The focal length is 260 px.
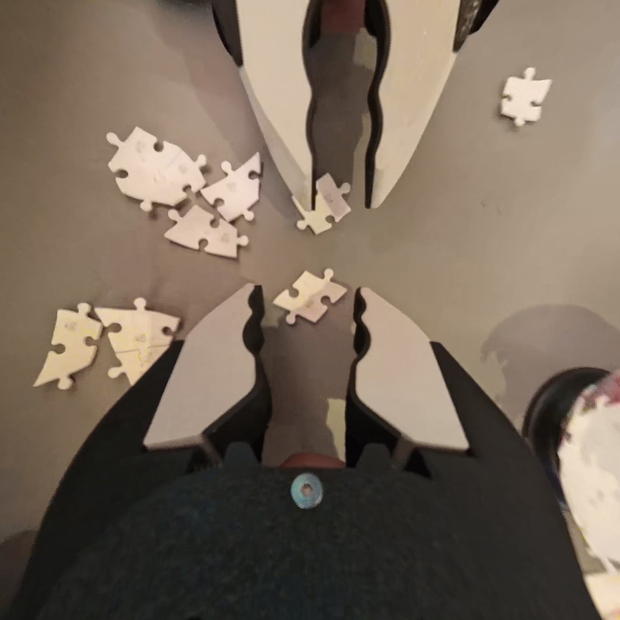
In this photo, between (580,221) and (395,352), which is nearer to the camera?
(395,352)

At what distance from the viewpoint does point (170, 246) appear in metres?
0.148

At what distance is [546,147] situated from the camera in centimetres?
17.4

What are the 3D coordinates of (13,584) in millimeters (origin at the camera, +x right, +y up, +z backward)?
(-151, -140, -132)

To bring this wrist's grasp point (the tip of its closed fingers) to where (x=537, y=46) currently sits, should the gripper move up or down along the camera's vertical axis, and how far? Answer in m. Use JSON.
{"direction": "up", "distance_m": 0.169}

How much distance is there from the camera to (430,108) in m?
0.096

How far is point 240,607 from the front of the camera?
3.7 cm

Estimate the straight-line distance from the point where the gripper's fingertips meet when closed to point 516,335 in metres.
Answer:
0.137

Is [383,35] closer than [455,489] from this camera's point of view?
No

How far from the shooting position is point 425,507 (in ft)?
0.154

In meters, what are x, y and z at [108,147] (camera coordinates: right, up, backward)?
(-0.114, 0.092, -0.147)

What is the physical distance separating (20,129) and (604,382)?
33.6 cm

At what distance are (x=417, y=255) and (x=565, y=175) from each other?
0.392ft

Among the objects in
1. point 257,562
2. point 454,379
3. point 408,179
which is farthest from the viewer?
point 408,179

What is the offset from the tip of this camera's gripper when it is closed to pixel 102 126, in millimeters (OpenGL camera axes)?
(-117, 93, -4)

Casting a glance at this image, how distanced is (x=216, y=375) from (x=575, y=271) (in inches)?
9.02

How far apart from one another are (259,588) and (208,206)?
0.161m

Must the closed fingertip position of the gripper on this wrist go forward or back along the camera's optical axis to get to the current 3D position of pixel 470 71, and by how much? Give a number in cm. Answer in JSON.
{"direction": "forward", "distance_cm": 2.8}

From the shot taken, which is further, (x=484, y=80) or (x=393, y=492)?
(x=484, y=80)

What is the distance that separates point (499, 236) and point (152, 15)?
24.9 cm

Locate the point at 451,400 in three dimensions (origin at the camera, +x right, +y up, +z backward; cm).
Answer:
(3.9, -2.5, -7.1)

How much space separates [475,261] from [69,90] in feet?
0.846

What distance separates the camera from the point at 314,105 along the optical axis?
0.096m

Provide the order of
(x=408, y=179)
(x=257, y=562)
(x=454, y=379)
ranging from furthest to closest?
(x=408, y=179) > (x=454, y=379) > (x=257, y=562)

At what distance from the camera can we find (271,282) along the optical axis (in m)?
0.153

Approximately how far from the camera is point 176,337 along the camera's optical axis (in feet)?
0.480

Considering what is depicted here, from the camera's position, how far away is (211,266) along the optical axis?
150mm
